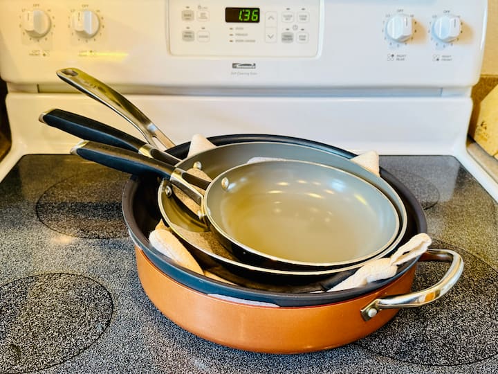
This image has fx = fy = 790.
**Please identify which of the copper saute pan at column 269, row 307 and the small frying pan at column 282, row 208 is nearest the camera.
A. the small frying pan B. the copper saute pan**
B

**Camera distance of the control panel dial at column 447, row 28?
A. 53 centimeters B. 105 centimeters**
B

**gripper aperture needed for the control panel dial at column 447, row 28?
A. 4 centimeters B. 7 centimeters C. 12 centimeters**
A

